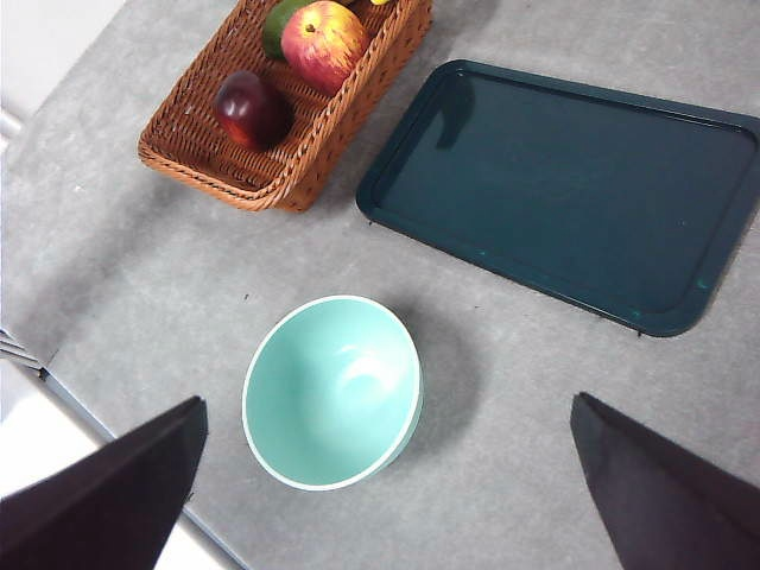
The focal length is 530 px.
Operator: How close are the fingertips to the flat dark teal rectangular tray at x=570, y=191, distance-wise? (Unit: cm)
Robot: Around 30.1cm
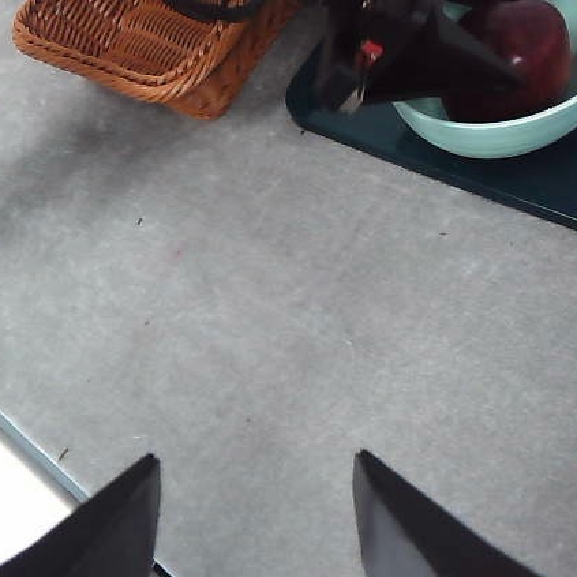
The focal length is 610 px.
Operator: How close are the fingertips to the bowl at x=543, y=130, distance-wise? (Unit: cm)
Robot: Around 23.7cm
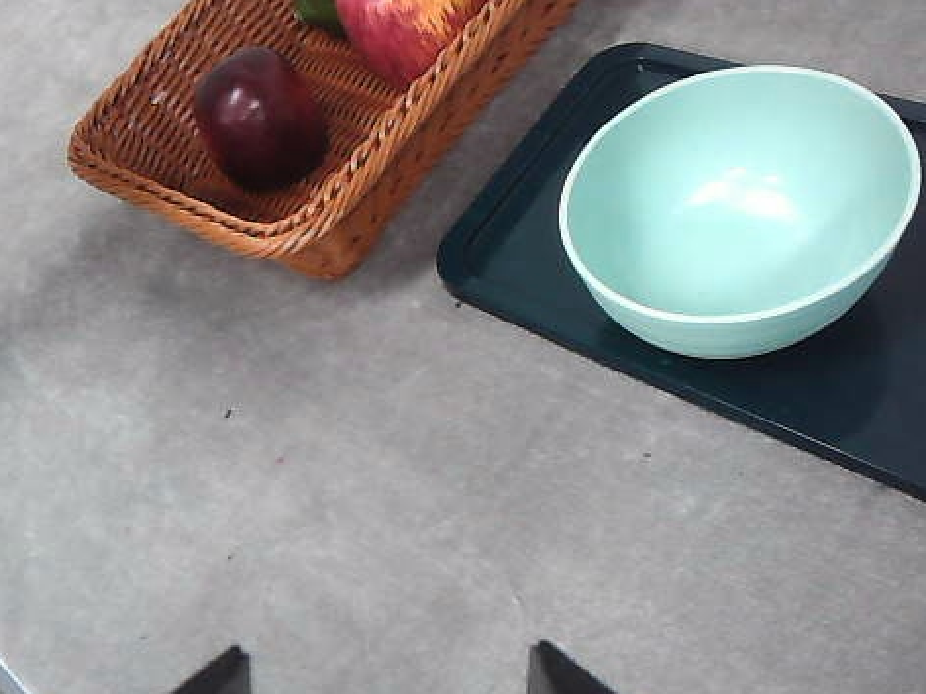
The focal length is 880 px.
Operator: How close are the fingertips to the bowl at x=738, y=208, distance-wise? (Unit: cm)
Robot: Around 31.9cm
